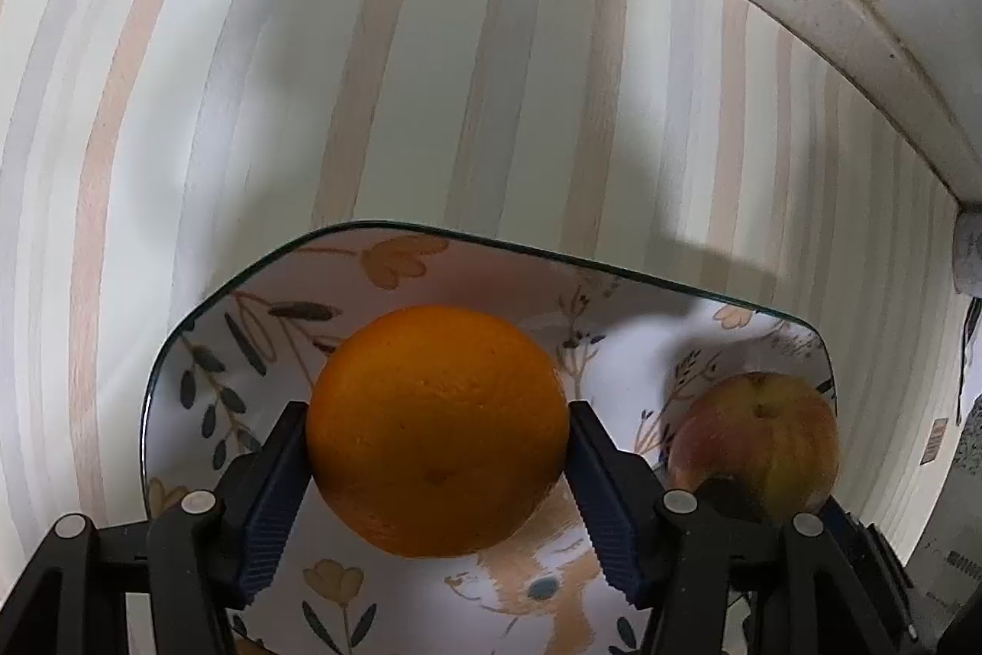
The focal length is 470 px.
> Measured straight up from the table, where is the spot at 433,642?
about 0.8 inches
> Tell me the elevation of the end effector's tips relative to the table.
about 0.7 inches
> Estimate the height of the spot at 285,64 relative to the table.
about 0.0 inches
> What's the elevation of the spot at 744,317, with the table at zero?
about 1.0 inches
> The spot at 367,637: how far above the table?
about 0.8 inches
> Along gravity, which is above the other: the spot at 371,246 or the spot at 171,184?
the spot at 371,246
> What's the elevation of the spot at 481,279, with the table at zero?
about 0.9 inches
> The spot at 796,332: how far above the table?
about 1.1 inches
